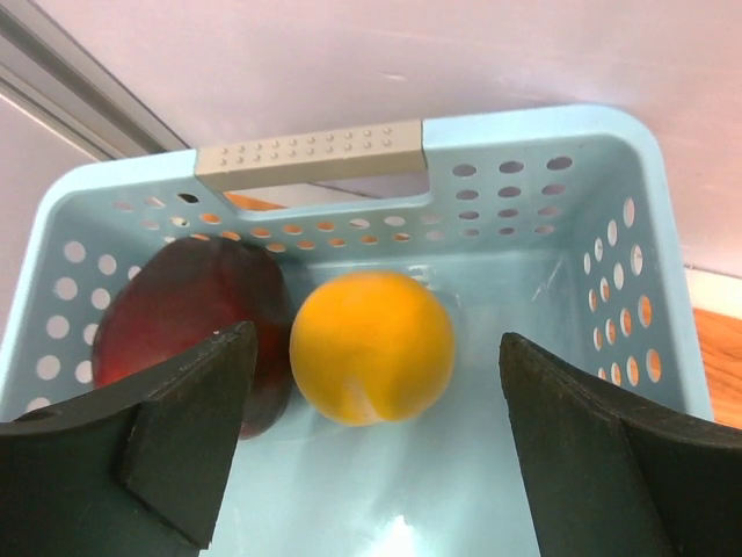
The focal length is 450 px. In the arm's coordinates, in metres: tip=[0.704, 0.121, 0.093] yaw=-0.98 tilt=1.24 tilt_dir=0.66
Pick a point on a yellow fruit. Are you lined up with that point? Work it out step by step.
Yellow fruit: pixel (372, 335)
Spot straight below the gripper: (376, 340)
Error right in the image: about -0.001 m
Error up in the image: about 0.002 m
Image right, in the arm's axes = (cos(yaw), sin(yaw)) = (cos(-0.98), sin(-0.98)) = (0.557, -0.830)
Image up, in the arm's axes = (-sin(yaw), cos(yaw)) = (0.830, 0.557)
Move = error right * image right + error up * image up = -0.001 * (0.557, -0.830) + 0.002 * (0.830, 0.557) = (0.001, 0.002) m
New position = tip + move = (0.704, 0.121) + (0.001, 0.002) = (0.705, 0.123) m
Length of the move = sqrt(0.001^2 + 0.002^2) = 0.002 m
Lined up (within 0.02 m)? 0.002 < 0.02, so yes
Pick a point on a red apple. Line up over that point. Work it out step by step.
Red apple: pixel (199, 287)
Spot straight below the gripper: (376, 340)
Error right in the image: about -0.063 m
Error up in the image: about 0.019 m
Image right, in the arm's axes = (cos(yaw), sin(yaw)) = (cos(-0.98), sin(-0.98)) = (0.557, -0.830)
Image up, in the arm's axes = (-sin(yaw), cos(yaw)) = (0.830, 0.557)
Move = error right * image right + error up * image up = -0.063 * (0.557, -0.830) + 0.019 * (0.830, 0.557) = (-0.019, 0.063) m
New position = tip + move = (0.704, 0.121) + (-0.019, 0.063) = (0.685, 0.184) m
Length of the move = sqrt((-0.019)^2 + 0.063^2) = 0.066 m
Lined up before the move (within 0.02 m)? 0.066 >= 0.02, so no
